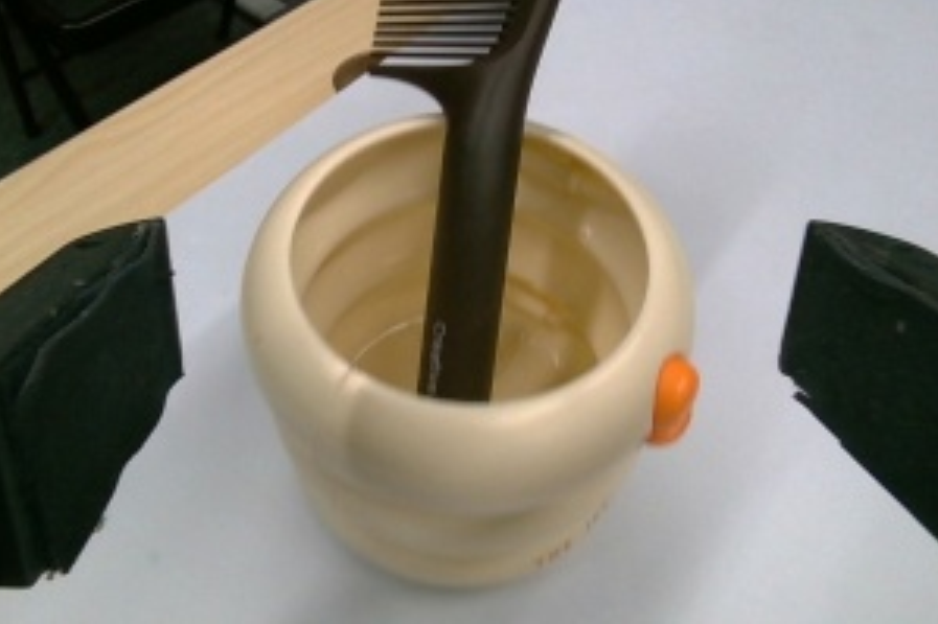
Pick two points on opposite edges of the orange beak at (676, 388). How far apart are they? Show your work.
Real size ≈ 1.9 cm
Opposite edges: (666, 442), (683, 356)
Size in pixels = √((683 − 666)² + (442 − 356)²) = 88 px
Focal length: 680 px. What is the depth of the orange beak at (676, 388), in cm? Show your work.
Distance from the camera = focal length × real size ÷ size in pixels = 680 × 1.9 ÷ 88 = 14.7 cm
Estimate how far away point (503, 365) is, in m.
0.24
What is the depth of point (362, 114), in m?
0.32
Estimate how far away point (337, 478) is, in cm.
14.3
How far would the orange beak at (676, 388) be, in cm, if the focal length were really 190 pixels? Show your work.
Distance from the camera = focal length × real size ÷ size in pixels = 190 × 1.9 ÷ 88 = 4.1 cm
